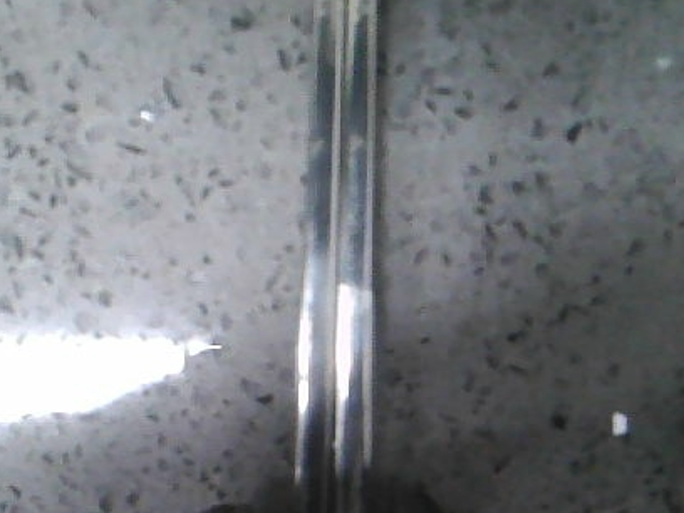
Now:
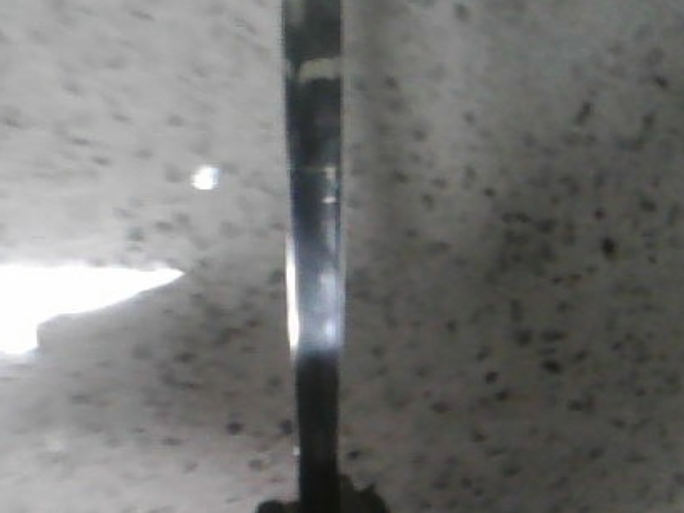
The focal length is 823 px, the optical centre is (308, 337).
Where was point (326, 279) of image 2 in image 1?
moved
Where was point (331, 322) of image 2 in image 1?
moved
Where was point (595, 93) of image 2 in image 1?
out of view
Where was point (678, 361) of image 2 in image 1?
out of view
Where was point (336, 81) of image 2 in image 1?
moved
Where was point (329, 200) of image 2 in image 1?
moved
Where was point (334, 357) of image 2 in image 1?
moved
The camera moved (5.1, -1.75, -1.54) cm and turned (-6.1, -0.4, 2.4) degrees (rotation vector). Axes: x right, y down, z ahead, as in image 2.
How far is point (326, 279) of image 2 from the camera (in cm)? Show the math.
Same point in image 1: it moved, so can't triangulate
Estimated depth ≈ 8.8 cm
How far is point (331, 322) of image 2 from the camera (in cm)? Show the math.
Same point in image 1: it moved, so can't triangulate
Estimated depth ≈ 9.1 cm
